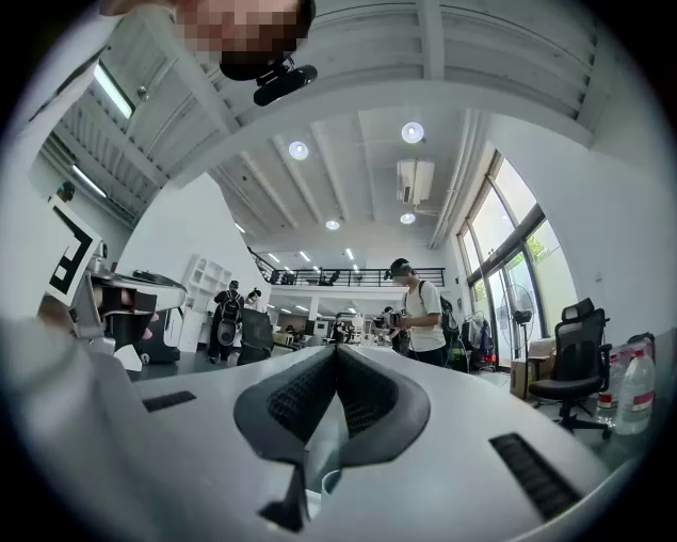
Prompt: Between the surface at (216, 351) and the surface at (209, 308), how much farther out is the latter in meters?
Response: 0.53 m.

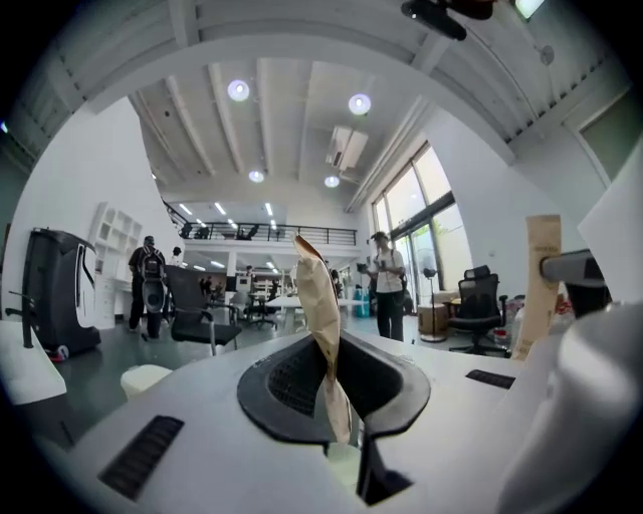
Prompt: Between the surface at (413, 162) and the surface at (278, 228), how much farther out is the latter in meters?
Response: 2.52 m.

